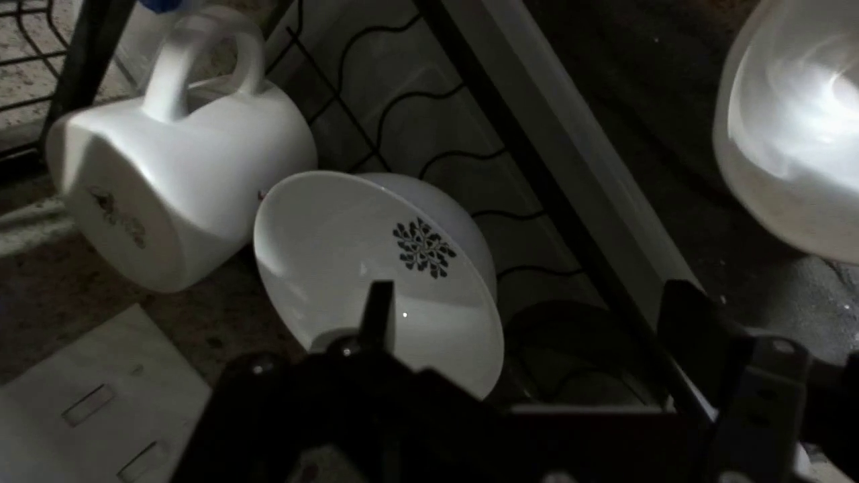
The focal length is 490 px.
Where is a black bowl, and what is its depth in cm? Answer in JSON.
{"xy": [560, 325], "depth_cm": 27.7}
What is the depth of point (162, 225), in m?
0.223
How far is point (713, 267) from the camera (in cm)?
27.1
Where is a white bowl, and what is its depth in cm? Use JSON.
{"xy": [349, 255], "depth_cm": 29.4}
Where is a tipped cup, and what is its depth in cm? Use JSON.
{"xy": [221, 161], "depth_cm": 23.6}
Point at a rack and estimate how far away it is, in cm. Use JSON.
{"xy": [496, 114], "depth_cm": 21.0}
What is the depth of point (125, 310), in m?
0.316
